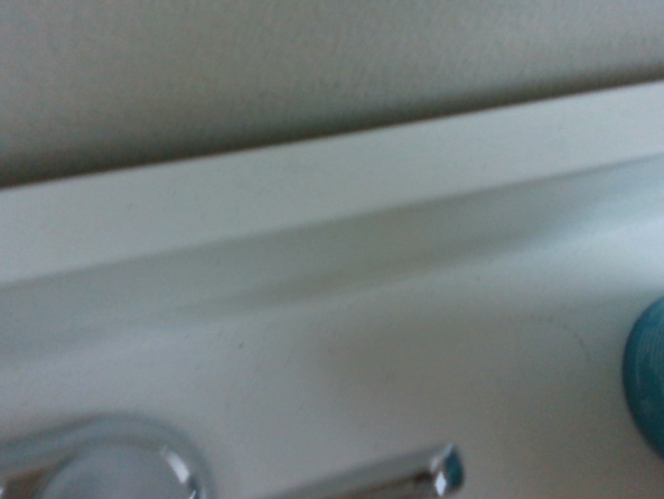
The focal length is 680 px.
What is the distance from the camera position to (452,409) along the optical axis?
21.4 cm

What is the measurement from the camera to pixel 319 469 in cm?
20.1

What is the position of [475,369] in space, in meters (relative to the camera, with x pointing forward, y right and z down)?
(0.219, 0.046, 0.039)

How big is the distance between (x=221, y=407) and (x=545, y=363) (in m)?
0.106

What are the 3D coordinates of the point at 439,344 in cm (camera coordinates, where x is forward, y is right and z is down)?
(21.8, 3.5, 3.1)

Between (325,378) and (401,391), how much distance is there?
0.025 m

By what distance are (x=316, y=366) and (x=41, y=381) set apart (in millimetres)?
77

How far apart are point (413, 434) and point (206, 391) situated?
0.211 ft

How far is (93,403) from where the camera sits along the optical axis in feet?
0.627

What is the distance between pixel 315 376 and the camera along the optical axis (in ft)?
0.678

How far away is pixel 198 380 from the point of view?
0.199m

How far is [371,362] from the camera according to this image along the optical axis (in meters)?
0.212

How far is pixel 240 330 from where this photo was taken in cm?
20.4

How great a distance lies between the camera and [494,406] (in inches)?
8.56

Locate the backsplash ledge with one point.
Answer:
(318, 193)
